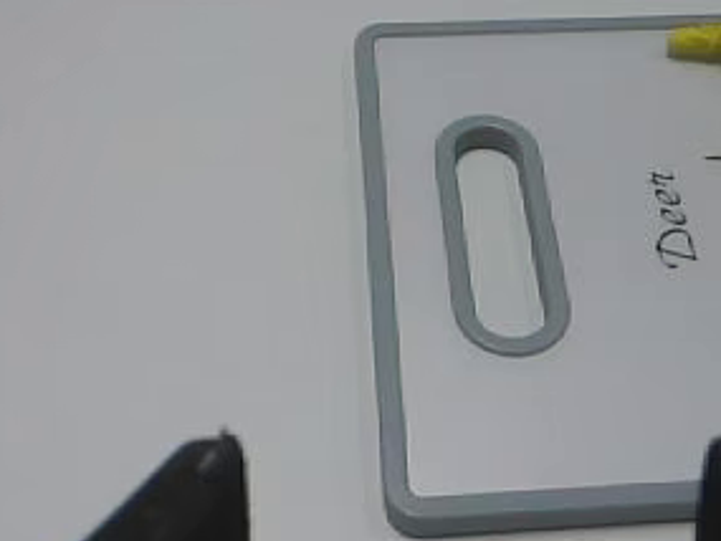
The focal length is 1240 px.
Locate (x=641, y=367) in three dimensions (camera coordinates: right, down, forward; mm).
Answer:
(93, 32, 410)

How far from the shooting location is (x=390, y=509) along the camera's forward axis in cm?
38.4

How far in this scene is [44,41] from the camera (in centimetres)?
52.5

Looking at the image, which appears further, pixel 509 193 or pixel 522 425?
pixel 509 193

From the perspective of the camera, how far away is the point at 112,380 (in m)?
0.42

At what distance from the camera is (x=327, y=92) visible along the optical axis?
1.650 feet

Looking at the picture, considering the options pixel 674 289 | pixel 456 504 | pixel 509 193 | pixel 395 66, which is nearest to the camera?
pixel 456 504

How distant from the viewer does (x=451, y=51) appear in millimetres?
508

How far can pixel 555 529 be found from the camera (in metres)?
0.38

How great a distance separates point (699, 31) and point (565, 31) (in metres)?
0.06

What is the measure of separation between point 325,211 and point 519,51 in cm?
11.4

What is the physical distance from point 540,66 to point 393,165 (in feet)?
0.27

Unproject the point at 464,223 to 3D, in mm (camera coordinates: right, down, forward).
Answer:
(38, -17, 455)

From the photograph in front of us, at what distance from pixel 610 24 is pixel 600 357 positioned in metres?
0.17

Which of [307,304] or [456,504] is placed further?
[307,304]

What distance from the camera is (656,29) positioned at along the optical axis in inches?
20.23

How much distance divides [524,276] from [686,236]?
62 mm

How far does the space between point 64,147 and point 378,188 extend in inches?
4.86

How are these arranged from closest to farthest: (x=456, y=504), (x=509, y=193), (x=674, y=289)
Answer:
(x=456, y=504), (x=674, y=289), (x=509, y=193)

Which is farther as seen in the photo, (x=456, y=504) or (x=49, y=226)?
(x=49, y=226)

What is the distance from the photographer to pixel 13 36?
1.733 feet

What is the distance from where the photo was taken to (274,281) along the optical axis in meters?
0.44

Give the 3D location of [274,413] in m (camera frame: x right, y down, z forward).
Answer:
(-0.028, 0.046, 0.410)
